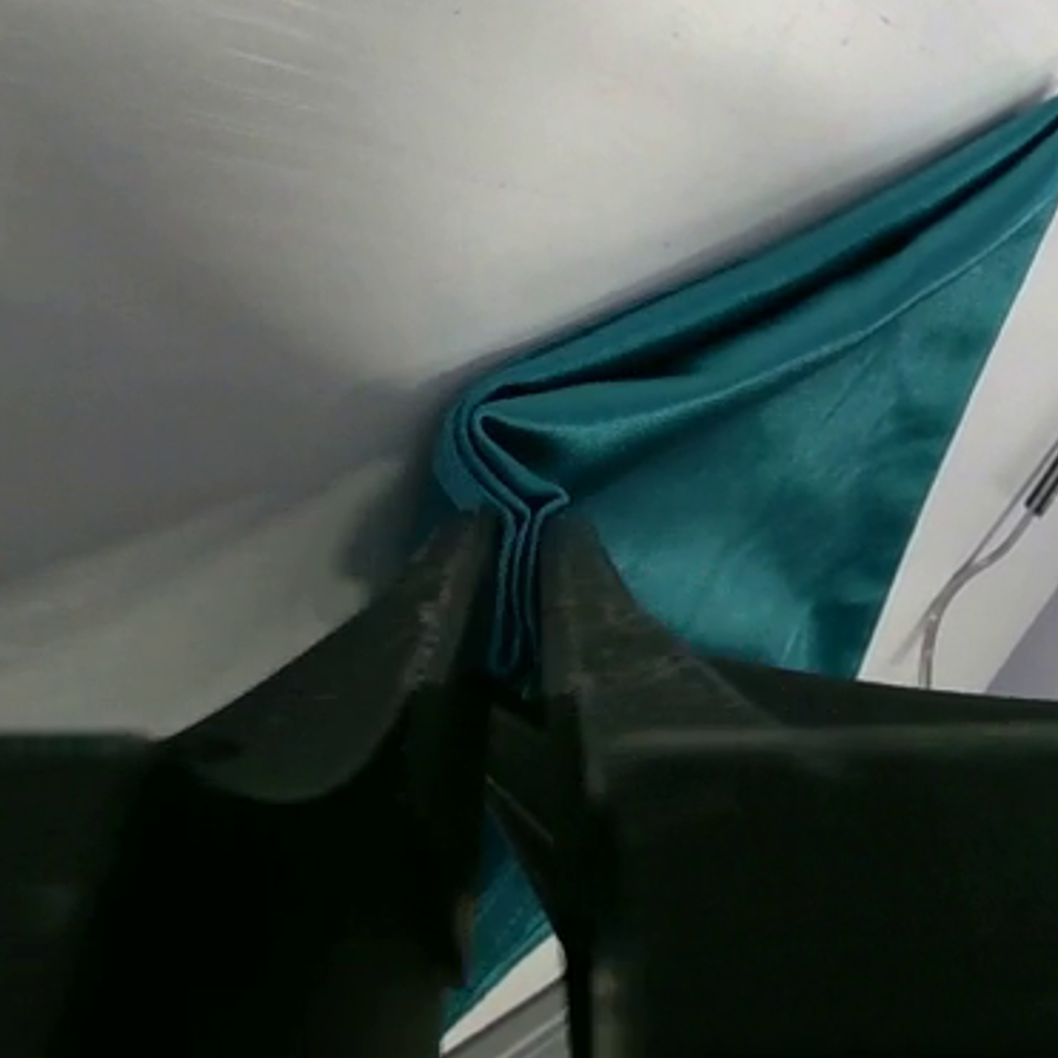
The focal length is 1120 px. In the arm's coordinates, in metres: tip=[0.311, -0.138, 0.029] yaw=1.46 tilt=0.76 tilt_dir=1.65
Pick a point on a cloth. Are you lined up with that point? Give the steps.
Cloth: at (745, 429)
Where the gripper would land if lowered straight down: (441, 467)
Gap right in the image ≈ 0.071 m
Gap up in the image ≈ -0.039 m (measured parallel to the ground, though from here the point appears above the landing spot)
Image right, in the arm's axes = (cos(yaw), sin(yaw)) = (cos(1.46), sin(1.46)) = (0.111, 0.994)
Image up, in the arm's axes = (-sin(yaw), cos(yaw)) = (-0.994, 0.111)
Move = gap right × image right + gap up × image up = 0.071 × (0.111, 0.994) + (-0.039) × (-0.994, 0.111) = (0.047, 0.066) m
New position = tip + move = (0.311, -0.138) + (0.047, 0.066) = (0.358, -0.072) m
Length of the move = √(0.047² + 0.066²) = 0.081 m
Lined up (within 0.02 m)? 0.081 ≥ 0.02, so no
